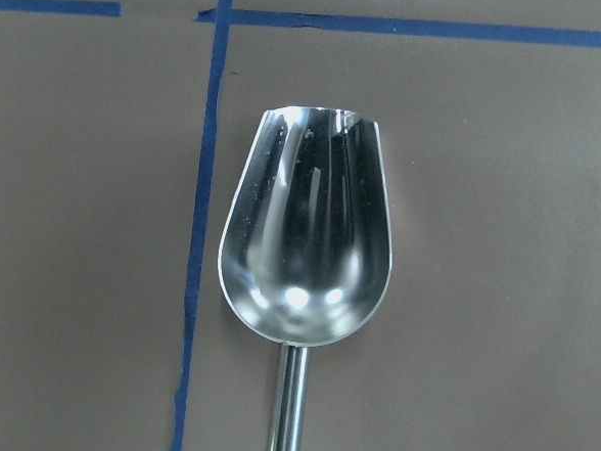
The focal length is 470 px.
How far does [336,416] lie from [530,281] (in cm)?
15.1

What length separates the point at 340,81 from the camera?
1.017 ft

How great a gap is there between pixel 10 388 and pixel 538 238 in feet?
1.209

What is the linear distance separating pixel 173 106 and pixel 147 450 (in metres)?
0.233

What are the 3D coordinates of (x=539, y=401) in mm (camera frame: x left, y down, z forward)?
(-150, 110, 299)

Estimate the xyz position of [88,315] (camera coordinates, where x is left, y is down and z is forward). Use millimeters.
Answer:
(146, 62, 323)

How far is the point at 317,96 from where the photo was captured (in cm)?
31.1

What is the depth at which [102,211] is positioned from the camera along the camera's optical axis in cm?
32.2

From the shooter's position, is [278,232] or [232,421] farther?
[232,421]

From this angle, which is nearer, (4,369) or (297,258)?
(297,258)

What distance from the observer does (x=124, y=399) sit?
0.320m

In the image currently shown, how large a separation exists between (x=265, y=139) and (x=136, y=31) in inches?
4.90

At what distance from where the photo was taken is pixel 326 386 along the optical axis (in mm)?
309

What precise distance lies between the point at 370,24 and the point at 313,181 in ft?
0.368

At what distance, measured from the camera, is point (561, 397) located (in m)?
0.298

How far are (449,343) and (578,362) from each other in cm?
7.9

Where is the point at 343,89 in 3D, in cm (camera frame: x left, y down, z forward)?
(-2.8, -8.9, 31.0)

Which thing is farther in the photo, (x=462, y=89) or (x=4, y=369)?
(x=4, y=369)

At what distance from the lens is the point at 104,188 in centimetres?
32.2

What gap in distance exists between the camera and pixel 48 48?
326 millimetres

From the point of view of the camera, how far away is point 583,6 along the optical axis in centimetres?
29.9
